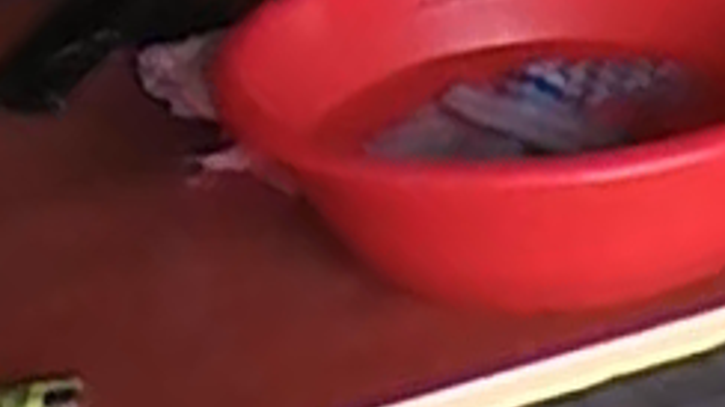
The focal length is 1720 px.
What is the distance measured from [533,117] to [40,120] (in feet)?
0.823

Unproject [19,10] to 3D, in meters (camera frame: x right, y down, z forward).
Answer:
(-0.188, -0.106, 0.934)

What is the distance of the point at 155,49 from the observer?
0.918m

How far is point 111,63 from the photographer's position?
89.6 cm

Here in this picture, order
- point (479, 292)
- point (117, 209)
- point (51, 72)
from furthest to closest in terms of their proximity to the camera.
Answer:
point (51, 72) > point (117, 209) > point (479, 292)

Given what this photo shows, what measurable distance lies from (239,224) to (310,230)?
33 mm

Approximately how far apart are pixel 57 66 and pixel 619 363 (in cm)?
35.4

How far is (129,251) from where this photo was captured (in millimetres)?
771

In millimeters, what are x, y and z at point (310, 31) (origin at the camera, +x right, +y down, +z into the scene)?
(-24, -81, 807)

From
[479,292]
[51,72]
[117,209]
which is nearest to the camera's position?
[479,292]

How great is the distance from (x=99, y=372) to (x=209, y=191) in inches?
5.46

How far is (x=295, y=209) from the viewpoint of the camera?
79.9 centimetres

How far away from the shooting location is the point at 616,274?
0.712 meters

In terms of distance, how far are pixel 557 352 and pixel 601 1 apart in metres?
0.226

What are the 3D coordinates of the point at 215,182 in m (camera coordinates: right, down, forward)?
(-0.070, -0.010, 0.816)

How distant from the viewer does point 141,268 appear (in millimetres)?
759

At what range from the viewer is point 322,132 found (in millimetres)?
831

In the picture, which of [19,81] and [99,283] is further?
[19,81]

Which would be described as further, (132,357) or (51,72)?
(51,72)

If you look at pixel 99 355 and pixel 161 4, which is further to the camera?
pixel 161 4

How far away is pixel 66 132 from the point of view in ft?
2.853

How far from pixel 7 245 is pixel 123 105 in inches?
5.93

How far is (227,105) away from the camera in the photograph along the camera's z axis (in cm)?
78.9
